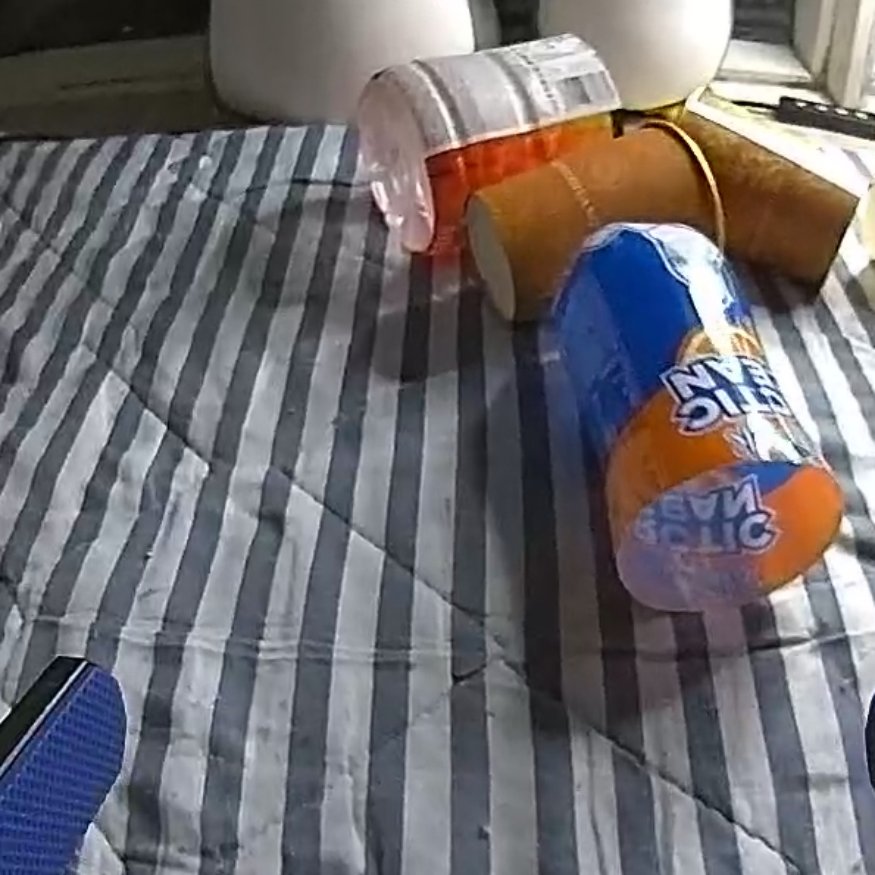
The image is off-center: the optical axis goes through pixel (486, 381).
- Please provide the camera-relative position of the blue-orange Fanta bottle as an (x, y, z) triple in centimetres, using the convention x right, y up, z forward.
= (5.9, -2.7, 22.9)
